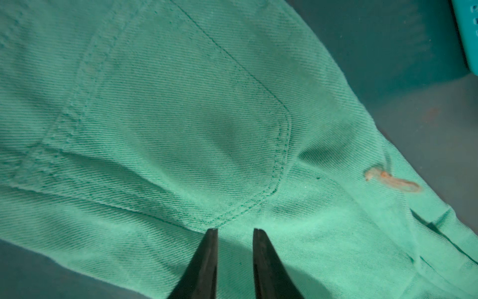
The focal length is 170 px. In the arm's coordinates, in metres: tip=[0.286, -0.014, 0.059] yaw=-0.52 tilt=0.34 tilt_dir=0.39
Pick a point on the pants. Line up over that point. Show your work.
Pants: pixel (181, 129)
Spot straight below the gripper: (227, 205)
Gap right in the image ≈ -0.031 m
Gap up in the image ≈ 0.056 m
Image right, in the arm's axes = (cos(yaw), sin(yaw)) = (cos(-0.52), sin(-0.52)) = (0.868, -0.497)
Image up, in the arm's axes = (-sin(yaw), cos(yaw)) = (0.497, 0.868)
Move = gap right × image right + gap up × image up = -0.031 × (0.868, -0.497) + 0.056 × (0.497, 0.868) = (0.001, 0.064) m
Target = tip + move = (0.286, -0.014) + (0.001, 0.064) = (0.287, 0.050) m
Length of the move = √(0.001² + 0.064²) = 0.064 m
Lined up before moving (within 0.02 m)? 0.064 ≥ 0.02, so no
